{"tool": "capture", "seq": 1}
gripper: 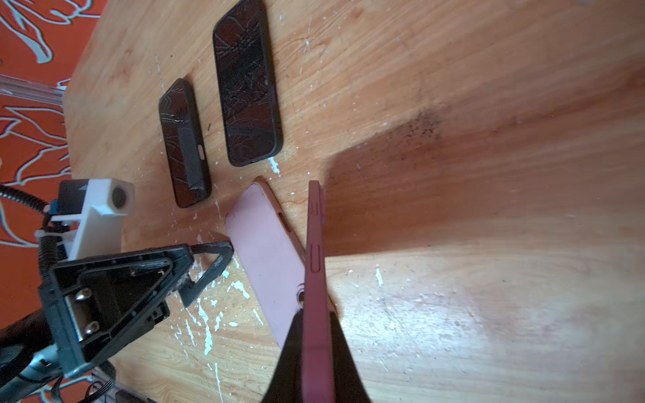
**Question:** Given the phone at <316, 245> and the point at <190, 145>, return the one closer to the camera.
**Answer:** the phone at <316, 245>

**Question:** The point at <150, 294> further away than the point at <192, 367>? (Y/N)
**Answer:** N

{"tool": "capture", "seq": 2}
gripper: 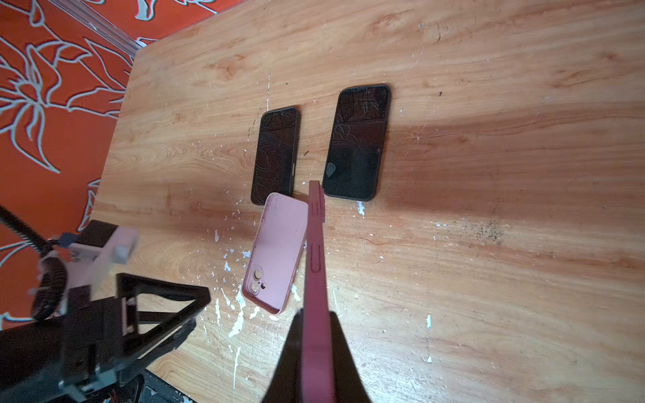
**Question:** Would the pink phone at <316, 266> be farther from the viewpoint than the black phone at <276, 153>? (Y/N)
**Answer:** N

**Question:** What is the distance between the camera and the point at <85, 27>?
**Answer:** about 621 mm

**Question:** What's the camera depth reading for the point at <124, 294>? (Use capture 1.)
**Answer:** about 169 mm

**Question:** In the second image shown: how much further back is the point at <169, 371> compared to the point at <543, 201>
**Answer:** about 156 mm

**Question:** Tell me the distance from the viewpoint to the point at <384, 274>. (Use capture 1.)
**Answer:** about 170 mm

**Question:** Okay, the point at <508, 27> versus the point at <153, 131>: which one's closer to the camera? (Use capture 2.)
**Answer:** the point at <508, 27>

